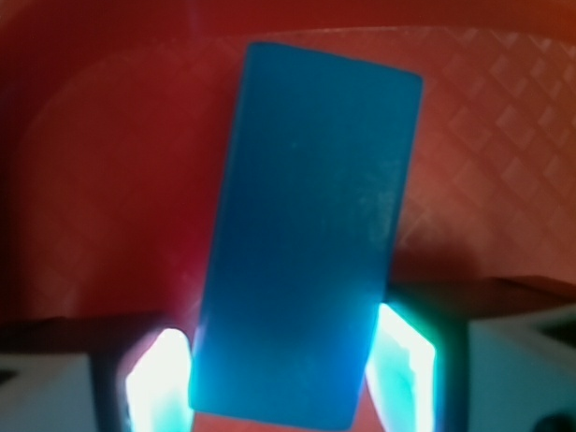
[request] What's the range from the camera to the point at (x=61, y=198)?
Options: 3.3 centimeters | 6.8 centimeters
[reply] 6.8 centimeters
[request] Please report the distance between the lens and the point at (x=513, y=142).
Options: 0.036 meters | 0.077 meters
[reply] 0.077 meters
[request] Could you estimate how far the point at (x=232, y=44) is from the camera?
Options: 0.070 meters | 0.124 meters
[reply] 0.070 meters
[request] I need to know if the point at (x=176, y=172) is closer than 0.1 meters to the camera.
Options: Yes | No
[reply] Yes
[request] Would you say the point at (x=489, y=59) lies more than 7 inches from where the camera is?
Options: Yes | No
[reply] No
